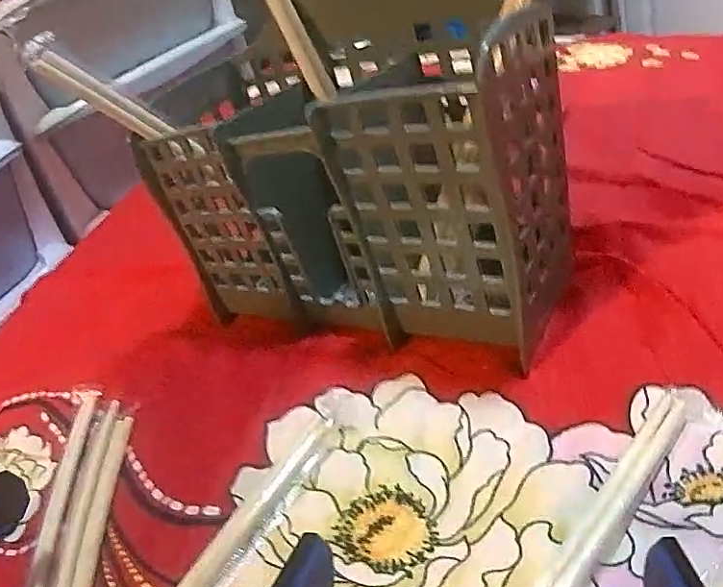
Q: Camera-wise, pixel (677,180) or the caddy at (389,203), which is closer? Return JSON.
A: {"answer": "caddy at (389,203)"}
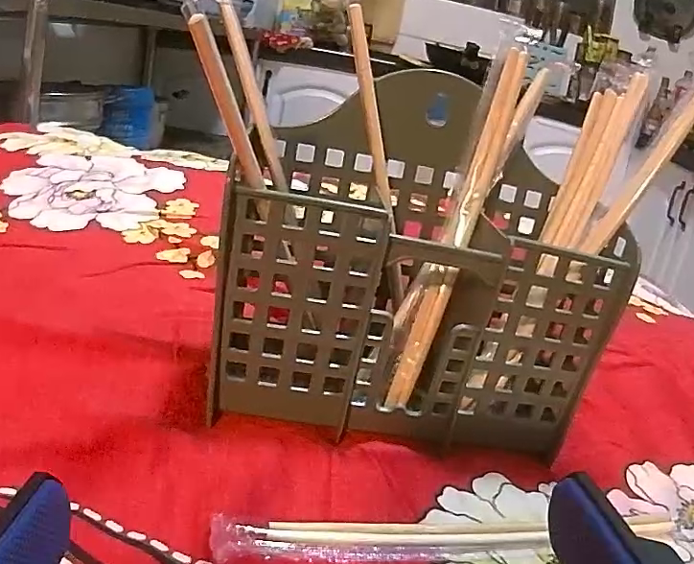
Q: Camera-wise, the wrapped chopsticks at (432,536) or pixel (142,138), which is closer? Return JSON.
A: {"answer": "wrapped chopsticks at (432,536)"}
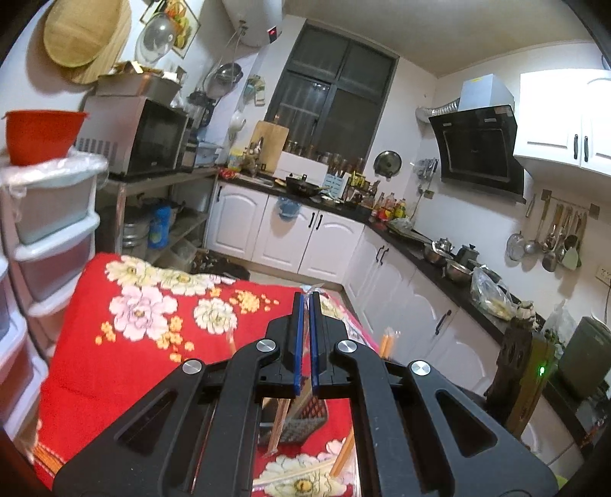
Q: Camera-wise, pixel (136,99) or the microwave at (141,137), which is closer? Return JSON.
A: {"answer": "pixel (136,99)"}
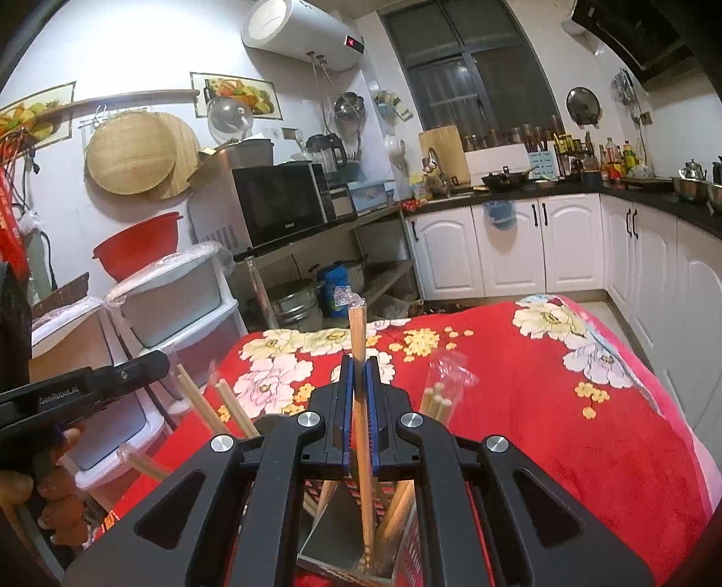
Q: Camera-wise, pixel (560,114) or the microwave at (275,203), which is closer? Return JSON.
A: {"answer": "microwave at (275,203)"}
